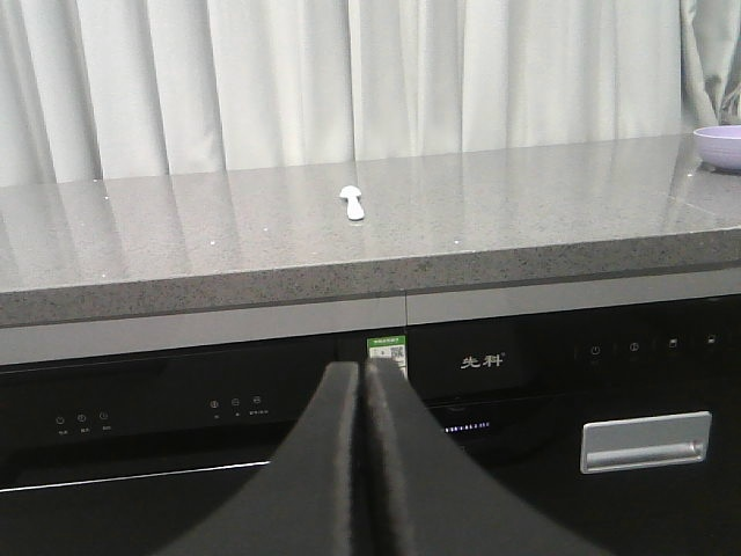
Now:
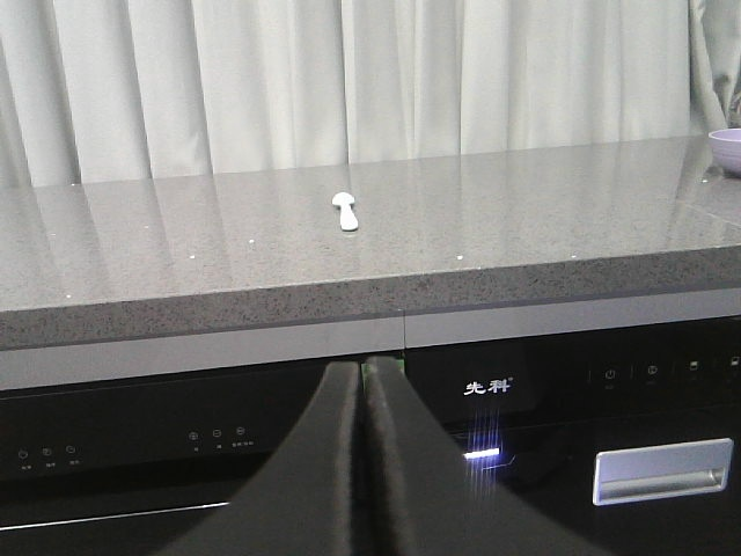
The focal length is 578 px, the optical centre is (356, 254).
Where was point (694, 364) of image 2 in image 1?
[673, 341]
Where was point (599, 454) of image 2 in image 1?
[585, 425]
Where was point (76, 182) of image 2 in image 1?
[99, 178]
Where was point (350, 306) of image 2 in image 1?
[356, 285]
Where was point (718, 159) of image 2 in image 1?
[702, 154]
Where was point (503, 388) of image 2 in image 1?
[496, 363]
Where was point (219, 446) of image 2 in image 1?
[237, 414]
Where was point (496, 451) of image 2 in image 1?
[489, 423]
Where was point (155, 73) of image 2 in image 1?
[173, 75]
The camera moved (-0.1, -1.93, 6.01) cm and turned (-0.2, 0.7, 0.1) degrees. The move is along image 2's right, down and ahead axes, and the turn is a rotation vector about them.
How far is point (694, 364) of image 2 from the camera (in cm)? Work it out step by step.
Match in image 1: (673, 341)
Lens distortion: small
With the camera's turn undone = (673, 341) rotated by (0.2, -0.7, -0.1) degrees = (664, 338)
Parallax in x = 664 − 694 = -30 px
Pixels from centre = 664 − 356 = 308 px
Depth = (focal length × move right − pixels from centre × move ahead) / parallax = (578 × (-0.1) − 308 × 6.01) / (-30) = (-57.8 − 1851.08) / (-30) = -1908.88 / (-30) = 63.6 cm
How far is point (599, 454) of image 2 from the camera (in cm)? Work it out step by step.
Match in image 1: (585, 425)
Lens distortion: small
With the camera's turn undone = (585, 425) rotated by (0.2, -0.7, -0.1) degrees = (577, 422)
Parallax in y = 422 − 454 = -32 px
Pixels from centre = 422 − 254 = 168 px
Depth = (focal length × move down − pixels from centre × move ahead) / parallax = (578 × (-1.93) − 168 × 6.01) / (-32) = (-1115.54 − 1009.68) / (-32) = -2125.22 / (-32) = 66.4 cm
